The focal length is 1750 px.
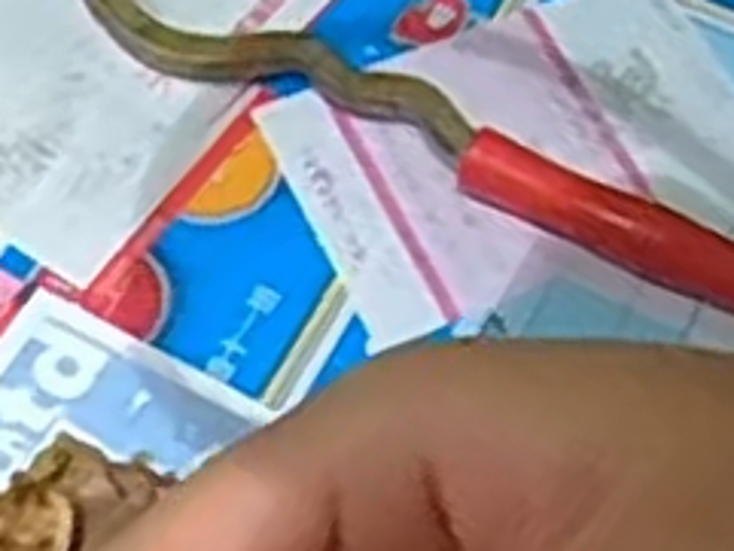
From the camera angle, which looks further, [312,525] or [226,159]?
[226,159]

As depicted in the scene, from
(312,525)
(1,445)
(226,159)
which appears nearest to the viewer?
(312,525)

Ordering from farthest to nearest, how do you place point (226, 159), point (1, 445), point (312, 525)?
point (226, 159) → point (1, 445) → point (312, 525)

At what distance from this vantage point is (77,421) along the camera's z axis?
1.044 ft

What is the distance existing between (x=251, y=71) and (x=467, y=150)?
1.89 inches

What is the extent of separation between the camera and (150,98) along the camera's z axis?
35.3cm

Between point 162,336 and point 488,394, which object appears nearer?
point 488,394

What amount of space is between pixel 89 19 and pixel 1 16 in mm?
20

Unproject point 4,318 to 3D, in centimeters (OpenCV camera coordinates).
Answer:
(-6.7, 0.8, 32.8)

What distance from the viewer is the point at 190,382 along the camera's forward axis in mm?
322

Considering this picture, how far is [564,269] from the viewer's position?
0.337 meters

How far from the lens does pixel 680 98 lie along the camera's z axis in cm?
35.8

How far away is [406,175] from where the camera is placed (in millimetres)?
348

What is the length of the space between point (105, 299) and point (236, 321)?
25 millimetres

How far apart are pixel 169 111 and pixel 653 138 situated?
0.098 metres

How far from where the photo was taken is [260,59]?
1.154ft

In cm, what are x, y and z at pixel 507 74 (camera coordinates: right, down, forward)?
(2.9, -4.1, 35.6)

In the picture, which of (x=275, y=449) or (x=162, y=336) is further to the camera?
(x=162, y=336)

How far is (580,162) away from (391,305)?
0.050 m

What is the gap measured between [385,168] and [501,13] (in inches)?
1.84

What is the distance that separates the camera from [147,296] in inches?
13.04

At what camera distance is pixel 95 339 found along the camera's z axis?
326 mm

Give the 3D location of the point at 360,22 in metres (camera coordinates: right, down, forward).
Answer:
(-0.001, -0.053, 0.366)
